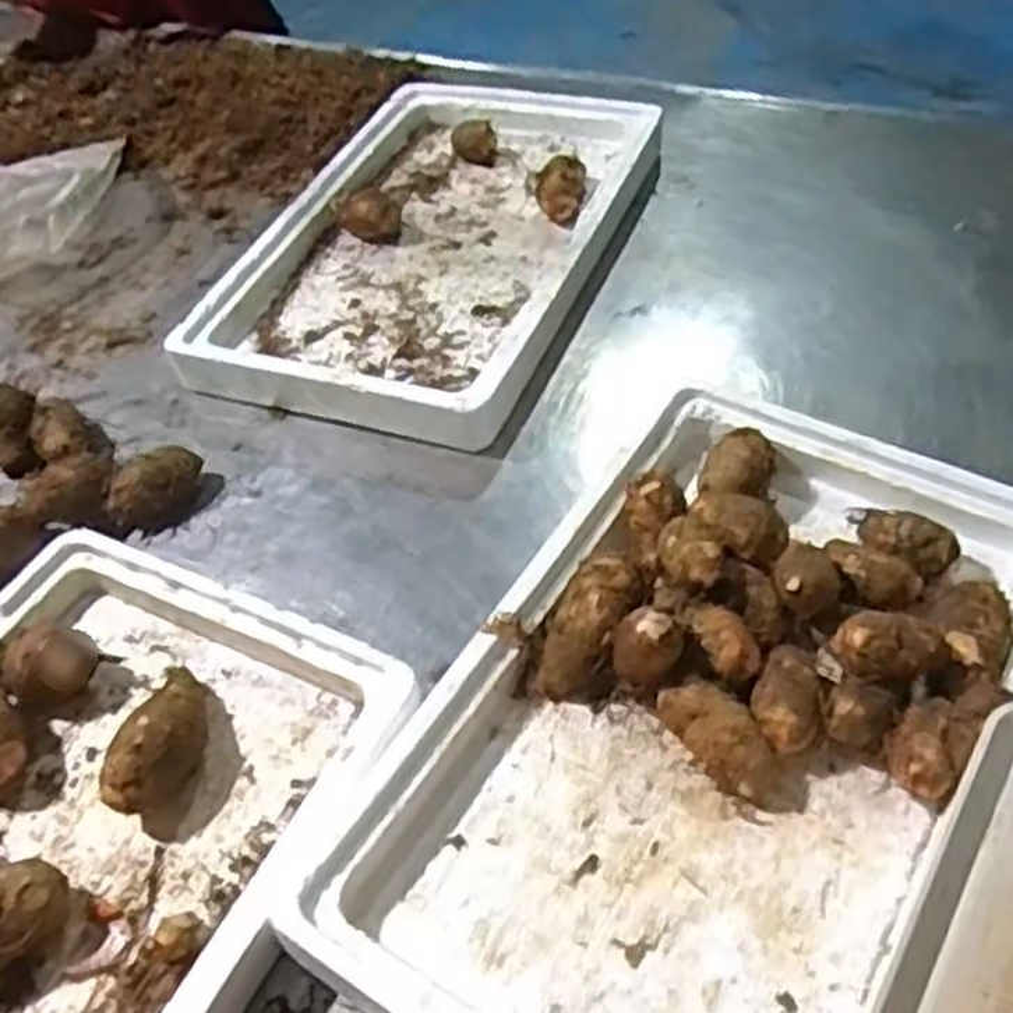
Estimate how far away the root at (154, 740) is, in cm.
58.8
